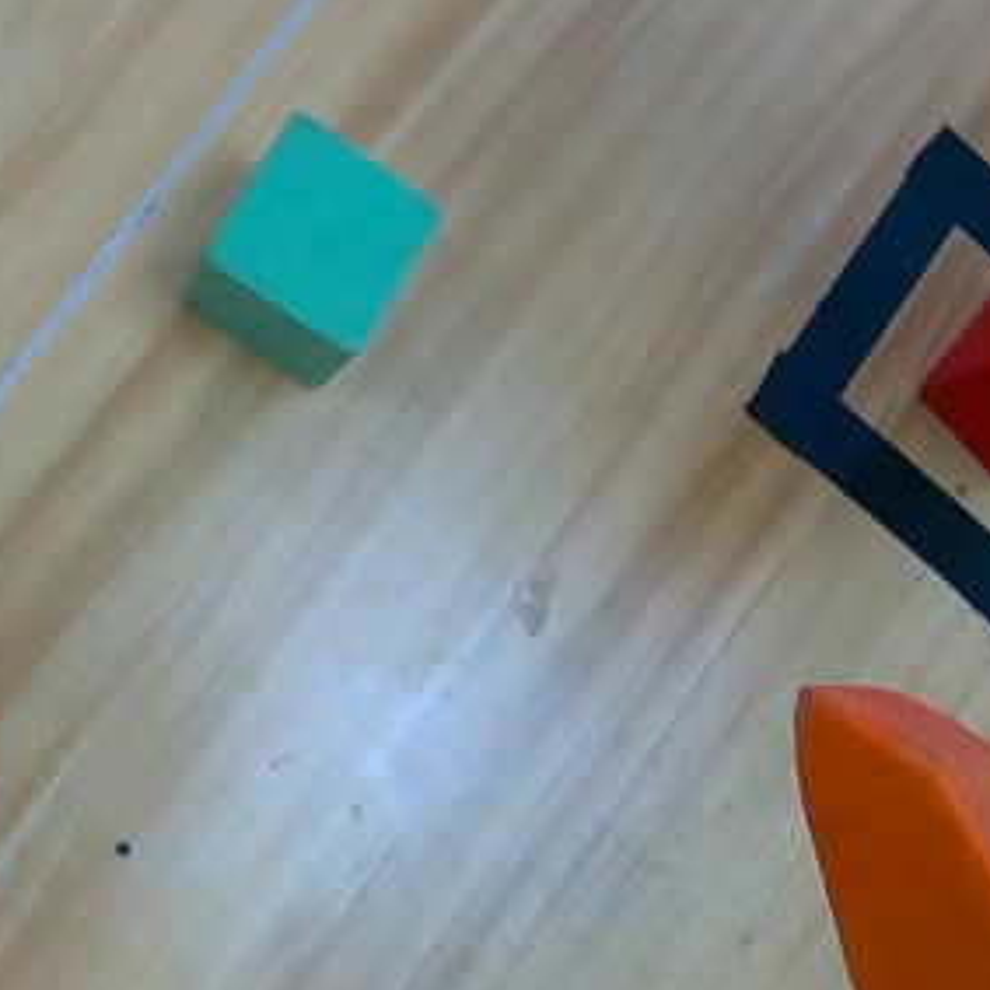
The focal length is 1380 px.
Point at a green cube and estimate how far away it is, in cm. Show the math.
Position in the image: (299, 278)
Endpoints: (254, 352), (371, 157)
Size in pixels = √((371 - 254)² + (352 - 157)²) = 227 px
True size ≈ 5.3 cm
Depth = focal length · true size / size in pixels = 1380 · 5.3 / 227 = 32.2 cm
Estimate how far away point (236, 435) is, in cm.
34.0
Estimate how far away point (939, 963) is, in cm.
11.0
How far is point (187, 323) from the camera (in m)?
0.338
